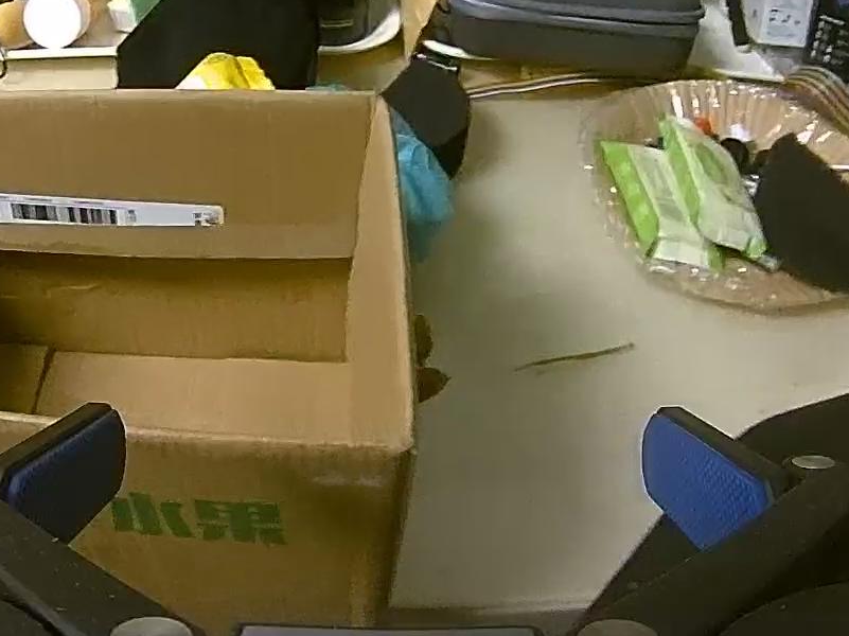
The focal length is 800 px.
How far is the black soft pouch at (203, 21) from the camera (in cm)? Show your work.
True size ≈ 12.3 cm
Edge pixels: (139, 21), (317, 22)
Size in the image = √((317 - 139)² + (22 - 21)²) = 178 px
Distance from the camera = focal length × true size / size in the image = 800 × 12.3 / 178 = 55.3 cm
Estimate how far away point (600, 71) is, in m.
0.629
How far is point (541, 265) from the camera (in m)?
0.489
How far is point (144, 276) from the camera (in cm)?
37.0
